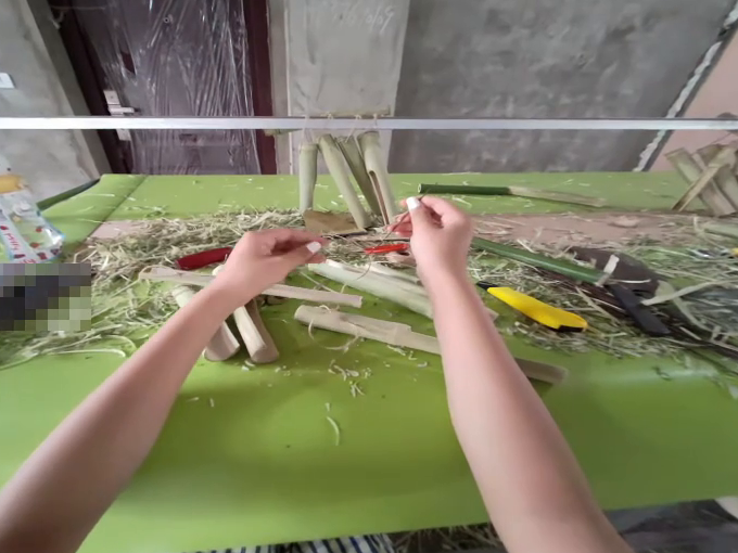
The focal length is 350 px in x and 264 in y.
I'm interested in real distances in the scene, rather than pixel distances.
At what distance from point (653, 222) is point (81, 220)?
133.3 cm

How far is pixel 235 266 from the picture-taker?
282 millimetres

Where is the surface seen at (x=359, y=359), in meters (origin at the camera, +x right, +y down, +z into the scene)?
(-0.012, 0.109, 0.351)

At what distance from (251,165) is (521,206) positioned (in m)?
1.615

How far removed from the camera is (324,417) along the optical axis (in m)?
0.294

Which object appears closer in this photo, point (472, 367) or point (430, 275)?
point (472, 367)

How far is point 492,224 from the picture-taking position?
33.13 inches

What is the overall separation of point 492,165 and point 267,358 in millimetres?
2774

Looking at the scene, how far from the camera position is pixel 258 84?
1712 millimetres

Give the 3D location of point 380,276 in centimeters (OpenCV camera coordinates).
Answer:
(1.3, -0.1, 46.0)

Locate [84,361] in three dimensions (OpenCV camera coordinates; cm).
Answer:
(-28.4, 11.4, 31.3)

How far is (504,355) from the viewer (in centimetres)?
30.0

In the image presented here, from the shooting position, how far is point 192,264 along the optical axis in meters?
0.510

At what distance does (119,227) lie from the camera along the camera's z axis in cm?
66.0

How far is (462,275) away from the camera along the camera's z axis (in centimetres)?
32.8

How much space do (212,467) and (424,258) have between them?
288mm

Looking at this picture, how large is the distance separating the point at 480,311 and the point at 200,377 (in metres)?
0.262

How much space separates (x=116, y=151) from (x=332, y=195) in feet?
5.614

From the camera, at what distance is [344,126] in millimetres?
656
